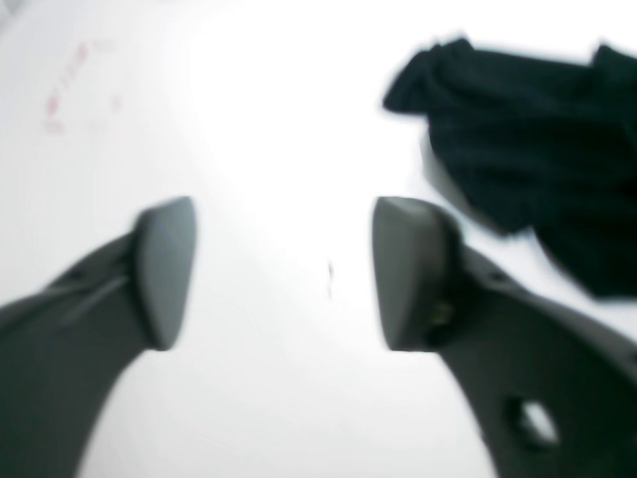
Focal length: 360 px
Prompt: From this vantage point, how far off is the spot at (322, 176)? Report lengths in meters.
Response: 0.295 m.

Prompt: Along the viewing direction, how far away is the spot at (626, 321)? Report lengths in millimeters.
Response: 217 mm.

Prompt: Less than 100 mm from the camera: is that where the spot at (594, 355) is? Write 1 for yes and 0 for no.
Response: 1

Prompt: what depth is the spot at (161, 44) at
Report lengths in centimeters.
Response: 43.7 cm.

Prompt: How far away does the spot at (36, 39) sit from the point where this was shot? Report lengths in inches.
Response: 18.6 in.

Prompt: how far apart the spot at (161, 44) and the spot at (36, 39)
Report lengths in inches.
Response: 8.0 in.

